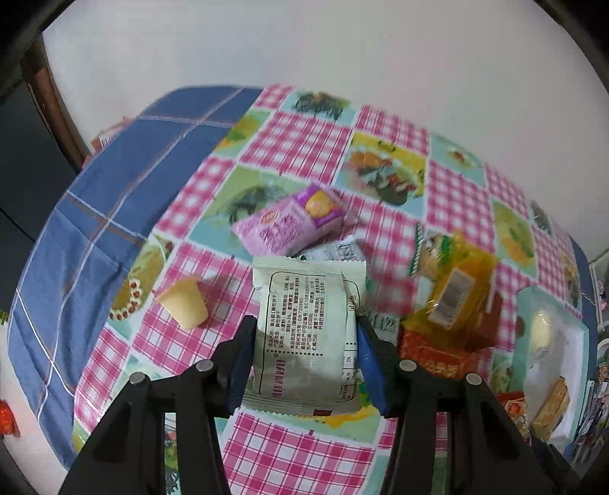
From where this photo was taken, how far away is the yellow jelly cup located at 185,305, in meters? 0.167 m
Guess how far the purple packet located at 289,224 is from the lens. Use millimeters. 200 mm
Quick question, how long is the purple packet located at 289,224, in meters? 0.100 m
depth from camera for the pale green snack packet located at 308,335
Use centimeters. 10.8 cm
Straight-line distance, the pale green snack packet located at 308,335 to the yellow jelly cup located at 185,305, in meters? 0.113 m
